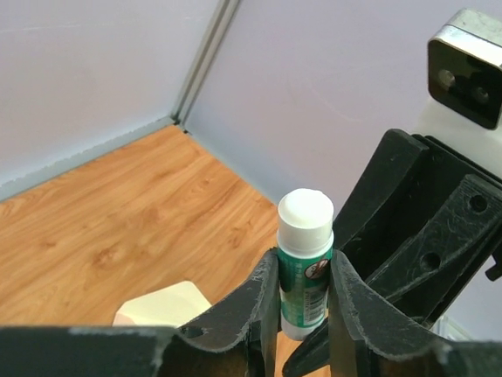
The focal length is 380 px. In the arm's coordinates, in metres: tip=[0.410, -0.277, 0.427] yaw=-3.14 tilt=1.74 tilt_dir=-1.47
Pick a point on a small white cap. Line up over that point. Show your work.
Small white cap: pixel (306, 205)
Spot straight below the gripper: below the image
Offset right in the image ≈ -0.018 m
Offset up in the image ≈ -0.013 m, ignoring height (the point only appears above the landing spot because of the viewpoint)
Image right, in the arm's axes = (cos(yaw), sin(yaw)) = (cos(-3.14), sin(-3.14)) = (-1.000, -0.002)
Image up, in the arm's axes = (-sin(yaw), cos(yaw)) = (0.002, -1.000)
Move = offset right × image right + offset up × image up = -0.018 × (-1.000, -0.002) + (-0.013) × (0.002, -1.000) = (0.018, 0.013) m
New position = tip + move = (0.410, -0.277) + (0.018, 0.013) = (0.428, -0.264) m
Distance to move = √(0.018² + 0.013²) = 0.022 m
Already lined up (within 0.02 m)? 0.022 ≥ 0.02, so no
